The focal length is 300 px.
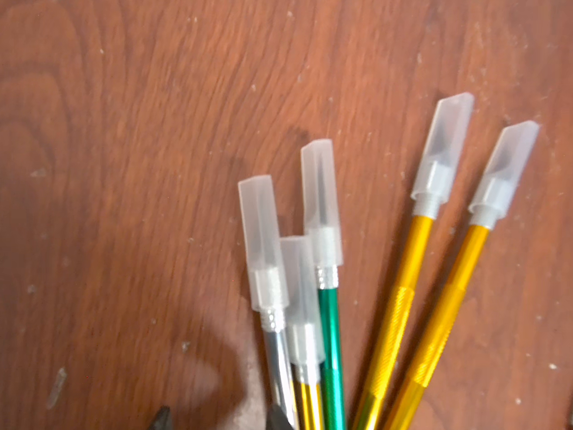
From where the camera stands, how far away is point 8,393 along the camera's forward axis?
68 mm

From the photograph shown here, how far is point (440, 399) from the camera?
144 millimetres

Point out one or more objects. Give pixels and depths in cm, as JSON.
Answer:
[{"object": "silver knife", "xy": [279, 367], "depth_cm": 10.2}]

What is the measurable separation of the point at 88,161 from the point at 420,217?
4.80 inches

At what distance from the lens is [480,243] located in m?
0.146

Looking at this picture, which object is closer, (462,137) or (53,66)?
(53,66)

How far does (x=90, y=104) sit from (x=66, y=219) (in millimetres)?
34

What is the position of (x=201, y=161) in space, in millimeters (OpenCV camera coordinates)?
(-29, -17, 101)

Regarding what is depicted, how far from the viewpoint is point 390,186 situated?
137 millimetres

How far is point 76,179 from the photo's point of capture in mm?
83

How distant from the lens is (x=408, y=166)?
0.467ft

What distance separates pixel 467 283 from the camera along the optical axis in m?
0.143

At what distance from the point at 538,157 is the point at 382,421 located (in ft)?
0.465

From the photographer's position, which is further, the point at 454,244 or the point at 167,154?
the point at 454,244

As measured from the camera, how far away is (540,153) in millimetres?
183

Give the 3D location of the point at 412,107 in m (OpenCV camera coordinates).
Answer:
(0.050, -0.041, 0.146)

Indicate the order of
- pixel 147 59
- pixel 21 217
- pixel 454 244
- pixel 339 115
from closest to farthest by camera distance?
1. pixel 21 217
2. pixel 147 59
3. pixel 339 115
4. pixel 454 244

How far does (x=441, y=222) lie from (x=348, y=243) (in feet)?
0.159
